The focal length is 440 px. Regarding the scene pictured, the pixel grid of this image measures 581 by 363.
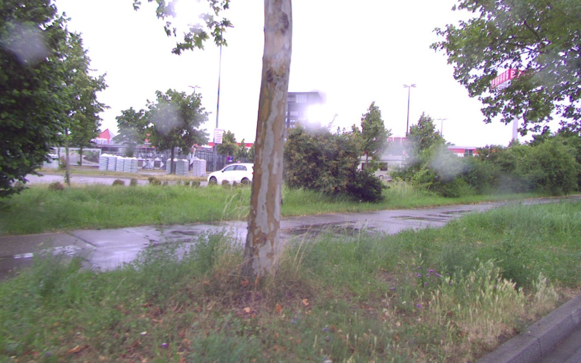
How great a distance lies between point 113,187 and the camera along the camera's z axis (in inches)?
589

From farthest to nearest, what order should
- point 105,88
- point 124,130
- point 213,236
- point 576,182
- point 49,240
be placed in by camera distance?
point 124,130, point 576,182, point 105,88, point 49,240, point 213,236

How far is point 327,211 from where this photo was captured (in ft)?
47.9

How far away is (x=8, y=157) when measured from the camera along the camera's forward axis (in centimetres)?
826

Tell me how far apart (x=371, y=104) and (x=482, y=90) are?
16482 mm

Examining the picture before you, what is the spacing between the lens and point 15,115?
7.42 meters

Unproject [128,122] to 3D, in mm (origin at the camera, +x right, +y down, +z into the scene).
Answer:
(-20975, -7363, 54493)

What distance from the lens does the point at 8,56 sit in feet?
24.3

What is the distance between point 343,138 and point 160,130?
22.0 metres

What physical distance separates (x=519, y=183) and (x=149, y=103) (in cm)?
2790

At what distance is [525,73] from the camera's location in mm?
16470

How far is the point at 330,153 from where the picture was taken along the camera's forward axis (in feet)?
58.2

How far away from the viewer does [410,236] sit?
849 centimetres

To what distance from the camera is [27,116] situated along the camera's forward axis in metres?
8.32

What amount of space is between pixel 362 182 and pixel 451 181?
28.3 ft

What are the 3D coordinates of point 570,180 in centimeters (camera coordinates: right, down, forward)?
(1898, -8, 3205)

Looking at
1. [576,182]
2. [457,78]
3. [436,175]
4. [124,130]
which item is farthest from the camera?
[124,130]

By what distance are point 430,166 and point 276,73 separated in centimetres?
2106

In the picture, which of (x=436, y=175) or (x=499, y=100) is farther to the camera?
(x=436, y=175)

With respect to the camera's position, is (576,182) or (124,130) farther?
(124,130)

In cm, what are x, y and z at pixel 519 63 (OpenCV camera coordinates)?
(814, -409, 1654)

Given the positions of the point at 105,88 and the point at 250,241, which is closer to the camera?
the point at 250,241

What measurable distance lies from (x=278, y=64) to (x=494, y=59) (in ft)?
47.7
